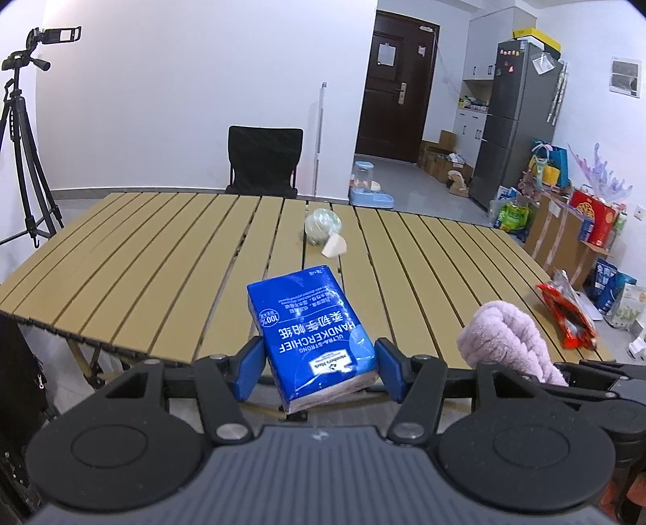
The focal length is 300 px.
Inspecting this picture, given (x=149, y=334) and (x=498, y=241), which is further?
(x=498, y=241)

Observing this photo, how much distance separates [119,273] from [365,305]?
1.307ft

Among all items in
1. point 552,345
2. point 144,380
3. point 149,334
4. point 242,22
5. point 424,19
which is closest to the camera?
point 144,380

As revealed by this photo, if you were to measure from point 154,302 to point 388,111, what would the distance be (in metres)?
4.133

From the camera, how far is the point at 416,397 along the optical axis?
75mm

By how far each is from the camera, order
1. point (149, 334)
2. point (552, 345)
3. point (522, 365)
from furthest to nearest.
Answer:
point (552, 345) > point (149, 334) > point (522, 365)

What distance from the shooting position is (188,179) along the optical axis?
1.882 m

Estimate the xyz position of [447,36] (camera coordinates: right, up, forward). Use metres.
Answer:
(1.752, 3.264, 2.988)

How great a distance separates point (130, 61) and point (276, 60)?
1.061m

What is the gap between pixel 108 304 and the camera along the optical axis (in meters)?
0.352

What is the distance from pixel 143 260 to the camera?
0.456 meters

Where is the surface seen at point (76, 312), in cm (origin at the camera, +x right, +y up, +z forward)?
(-35.4, -6.2, 32.5)

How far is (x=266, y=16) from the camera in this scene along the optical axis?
4.328 feet

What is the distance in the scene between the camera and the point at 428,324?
0.409 metres

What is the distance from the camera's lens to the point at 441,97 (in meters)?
3.514

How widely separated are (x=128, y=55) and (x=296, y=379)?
2356mm

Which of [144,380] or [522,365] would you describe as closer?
[144,380]

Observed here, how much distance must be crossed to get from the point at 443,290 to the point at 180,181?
1.958m

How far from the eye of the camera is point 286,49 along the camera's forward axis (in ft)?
4.753

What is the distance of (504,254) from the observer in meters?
0.649

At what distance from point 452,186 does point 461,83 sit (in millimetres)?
1863

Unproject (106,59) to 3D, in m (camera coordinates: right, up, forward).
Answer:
(-1.547, 1.502, 1.324)
